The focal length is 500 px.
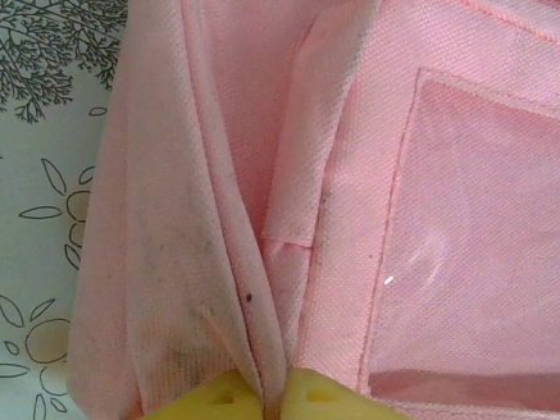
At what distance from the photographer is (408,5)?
0.138 meters

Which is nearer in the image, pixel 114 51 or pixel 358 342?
pixel 358 342

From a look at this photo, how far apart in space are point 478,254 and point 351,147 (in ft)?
0.247

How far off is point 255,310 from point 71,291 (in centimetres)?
6.5

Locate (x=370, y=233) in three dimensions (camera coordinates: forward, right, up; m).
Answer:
(0.132, 0.024, -0.006)

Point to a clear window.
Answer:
(518,254)

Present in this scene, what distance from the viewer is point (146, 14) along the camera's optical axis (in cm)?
10.9

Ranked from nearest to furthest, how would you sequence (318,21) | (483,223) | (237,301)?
1. (237,301)
2. (318,21)
3. (483,223)

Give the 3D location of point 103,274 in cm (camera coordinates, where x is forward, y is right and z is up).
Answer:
(12.3, -4.4, -1.6)

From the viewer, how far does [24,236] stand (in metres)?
0.129

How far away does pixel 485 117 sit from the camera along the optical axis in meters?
0.171

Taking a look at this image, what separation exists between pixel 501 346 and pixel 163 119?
142 mm

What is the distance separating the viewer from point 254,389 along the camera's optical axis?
8.3cm

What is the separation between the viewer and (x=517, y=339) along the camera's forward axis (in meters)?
0.179

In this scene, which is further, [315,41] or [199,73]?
[315,41]

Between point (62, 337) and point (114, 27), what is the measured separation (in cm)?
9.3

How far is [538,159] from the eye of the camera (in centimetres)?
18.2

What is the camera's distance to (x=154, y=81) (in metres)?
0.106
